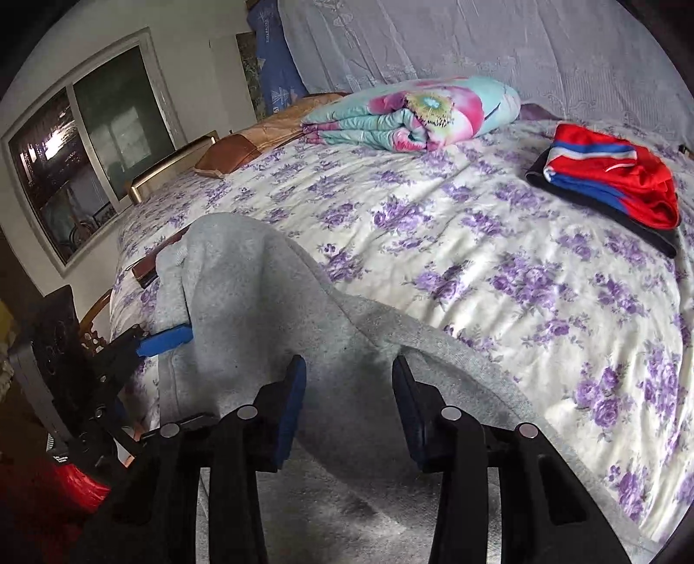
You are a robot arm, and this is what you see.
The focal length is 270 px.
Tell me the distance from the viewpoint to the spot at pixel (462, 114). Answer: 36.7 cm
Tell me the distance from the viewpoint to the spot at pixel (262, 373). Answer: 15.4 cm
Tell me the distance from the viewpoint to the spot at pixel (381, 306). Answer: 16.2 cm
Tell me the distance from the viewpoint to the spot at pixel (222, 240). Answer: 20.1 cm
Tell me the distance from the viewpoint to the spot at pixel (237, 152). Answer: 61.8 cm
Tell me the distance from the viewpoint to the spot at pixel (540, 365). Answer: 13.6 cm
